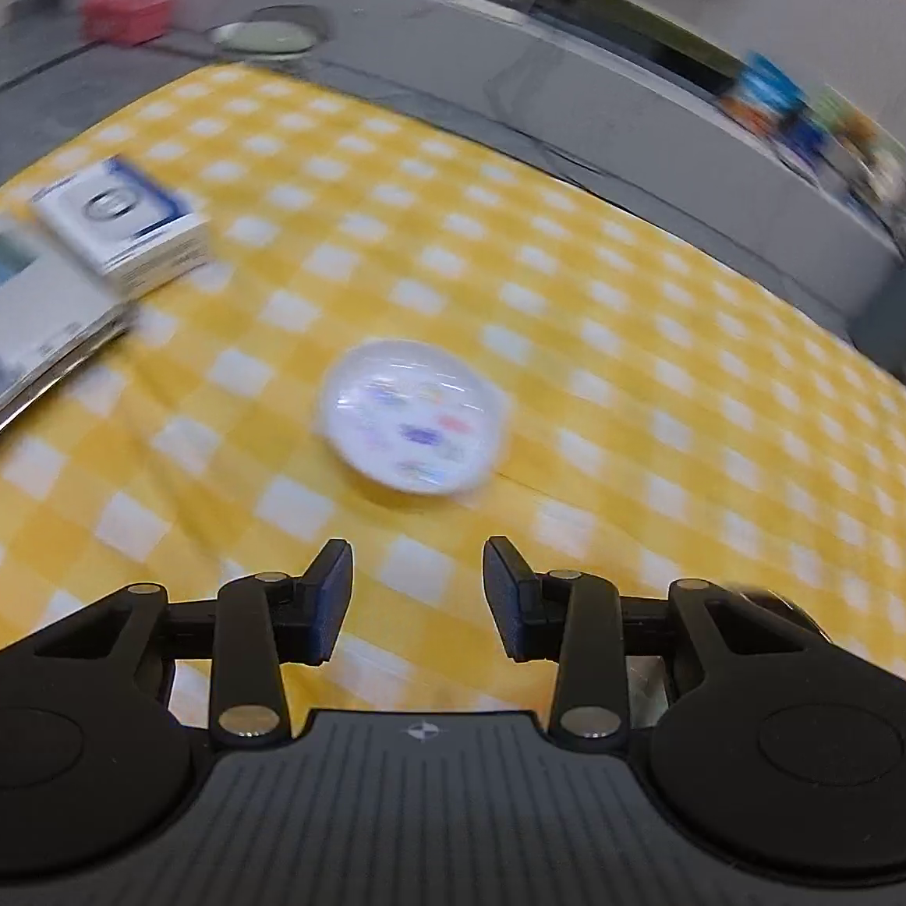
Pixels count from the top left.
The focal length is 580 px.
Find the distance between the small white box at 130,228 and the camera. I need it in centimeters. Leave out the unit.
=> 29.5
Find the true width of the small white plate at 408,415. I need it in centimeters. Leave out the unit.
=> 9.7
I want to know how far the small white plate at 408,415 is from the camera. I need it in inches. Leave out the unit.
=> 11.9
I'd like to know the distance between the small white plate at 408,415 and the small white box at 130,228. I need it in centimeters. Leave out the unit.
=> 19.4
